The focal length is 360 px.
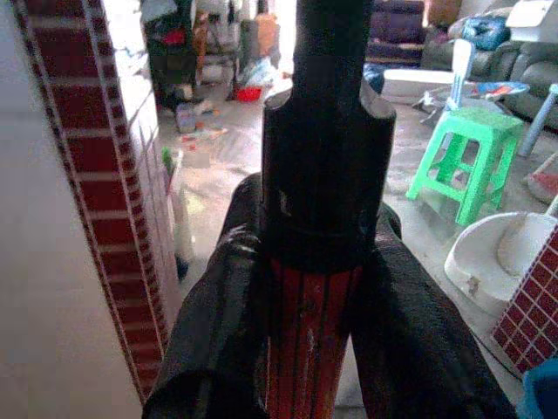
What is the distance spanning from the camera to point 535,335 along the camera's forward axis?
893 mm

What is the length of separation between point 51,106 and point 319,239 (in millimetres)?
360

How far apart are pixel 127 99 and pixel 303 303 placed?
36.7 cm

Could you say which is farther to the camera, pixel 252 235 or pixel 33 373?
pixel 33 373

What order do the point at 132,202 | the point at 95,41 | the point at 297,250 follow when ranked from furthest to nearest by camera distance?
the point at 132,202, the point at 95,41, the point at 297,250

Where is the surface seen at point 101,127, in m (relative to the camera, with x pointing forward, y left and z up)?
(0.349, 0.177, 0.081)

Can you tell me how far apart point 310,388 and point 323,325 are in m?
0.025

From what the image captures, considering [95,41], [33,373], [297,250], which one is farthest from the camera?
[33,373]

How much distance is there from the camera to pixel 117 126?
0.360 metres

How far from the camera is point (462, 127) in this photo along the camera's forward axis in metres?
1.409

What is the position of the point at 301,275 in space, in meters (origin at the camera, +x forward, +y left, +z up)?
(0.069, -0.004, -0.013)

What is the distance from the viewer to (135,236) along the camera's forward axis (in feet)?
1.404

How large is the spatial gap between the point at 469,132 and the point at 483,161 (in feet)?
0.416

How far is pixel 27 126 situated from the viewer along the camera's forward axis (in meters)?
0.337

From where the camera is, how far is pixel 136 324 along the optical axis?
1.689ft

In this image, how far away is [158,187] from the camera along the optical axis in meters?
0.528

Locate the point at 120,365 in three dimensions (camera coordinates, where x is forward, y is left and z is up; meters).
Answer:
(0.569, 0.258, -0.249)

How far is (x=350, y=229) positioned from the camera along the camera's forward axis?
0.213 ft

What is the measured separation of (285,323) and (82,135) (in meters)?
0.351

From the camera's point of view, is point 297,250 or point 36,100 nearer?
point 297,250

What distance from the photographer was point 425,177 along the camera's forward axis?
61.48 inches

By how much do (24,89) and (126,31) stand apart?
11.9 centimetres
